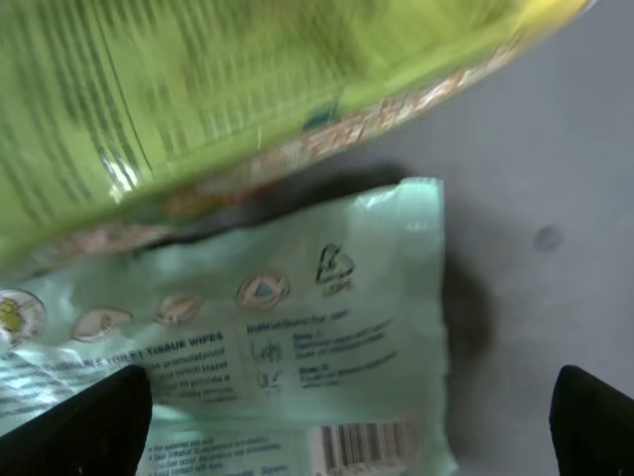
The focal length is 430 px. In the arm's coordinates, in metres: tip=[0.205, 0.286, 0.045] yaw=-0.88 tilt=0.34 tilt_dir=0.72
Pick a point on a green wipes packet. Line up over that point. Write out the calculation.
Green wipes packet: at (276, 317)
Going straight down, the gripper lands at: (340, 370)
Gap right in the picture ≈ -0.016 m
Gap up in the picture ≈ 0.014 m
Picture right, in the arm's axes = (cos(yaw), sin(yaw)) = (cos(-0.88), sin(-0.88)) = (0.637, -0.771)
Picture up, in the arm's axes = (-sin(yaw), cos(yaw)) = (0.771, 0.637)
Move = gap right × picture right + gap up × picture up = -0.016 × (0.637, -0.771) + 0.014 × (0.771, 0.637) = (0.001, 0.021) m
New position = tip + move = (0.205, 0.286) + (0.001, 0.021) = (0.206, 0.307) m
Length of the move = √(0.001² + 0.021²) = 0.021 m
Lined up already (within 0.02 m)? 0.021 ≥ 0.02, so no
